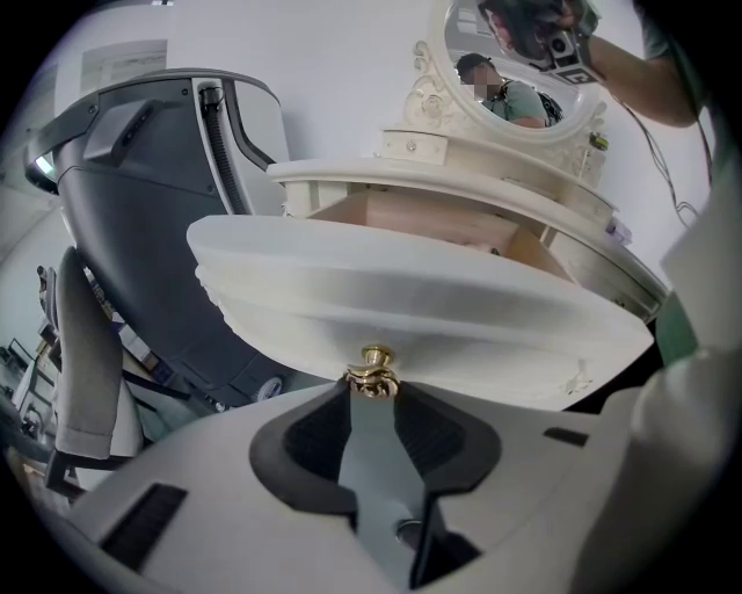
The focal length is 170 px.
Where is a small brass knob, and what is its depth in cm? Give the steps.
Location: (375, 375)
Edge pixels: (345, 374), (389, 370)
Apparent size = √((389 − 345)² + (374 − 370)²) = 44 px
True size ≈ 2.5 cm
Depth = focal length × true size ÷ apparent size = 170 × 2.5 ÷ 44 = 9.7 cm
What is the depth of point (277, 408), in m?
0.062
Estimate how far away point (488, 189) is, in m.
0.175
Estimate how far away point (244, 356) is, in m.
0.469
